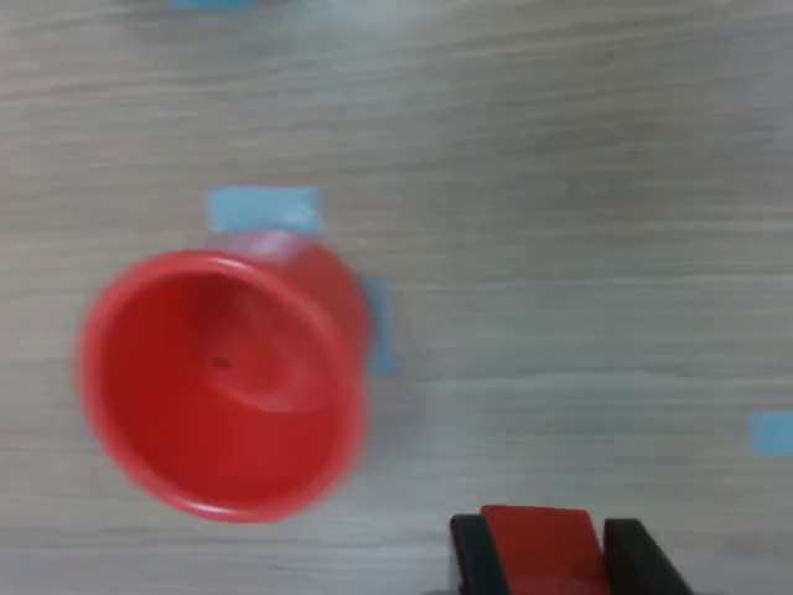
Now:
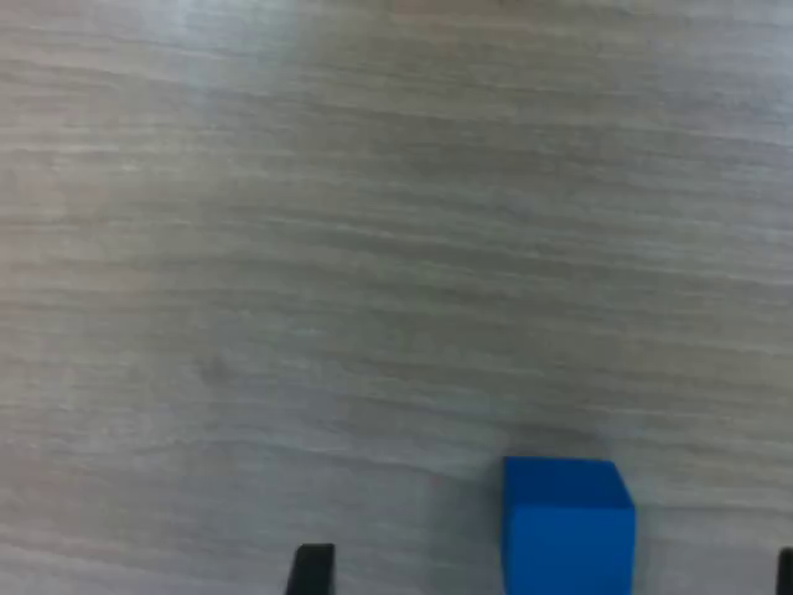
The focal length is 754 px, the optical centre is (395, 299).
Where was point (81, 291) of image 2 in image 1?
[790, 16]
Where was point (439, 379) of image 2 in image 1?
out of view
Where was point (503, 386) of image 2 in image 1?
out of view
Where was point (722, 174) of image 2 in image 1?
out of view
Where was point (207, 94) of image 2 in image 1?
out of view
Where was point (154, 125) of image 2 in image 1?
out of view
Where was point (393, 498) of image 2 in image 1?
out of view
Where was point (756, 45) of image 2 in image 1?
out of view
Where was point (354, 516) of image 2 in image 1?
out of view
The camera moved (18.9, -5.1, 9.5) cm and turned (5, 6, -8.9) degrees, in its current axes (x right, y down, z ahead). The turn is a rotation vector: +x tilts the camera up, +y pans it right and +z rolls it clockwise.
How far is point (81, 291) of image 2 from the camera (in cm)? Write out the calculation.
In image 1: (790, 16)
Lens distortion: small
Without the rotation = (790, 16) rotated by (-5, -6, 8.9) degrees = (717, 154)
Shift in x = 717 - 81 = 636 px
Pixels from centre = 717 - 395 = 322 px
Depth = (focal length · move right - pixels from centre · move ahead) / shift = (754 · 18.9 - 322 · 9.5) / 636 = (14250.6 - 3059) / 636 = 11191.6 / 636 = 17.6 cm
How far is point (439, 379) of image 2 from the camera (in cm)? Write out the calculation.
In image 1: out of view, so can't triangulate
Depth ≈ 17.7 cm
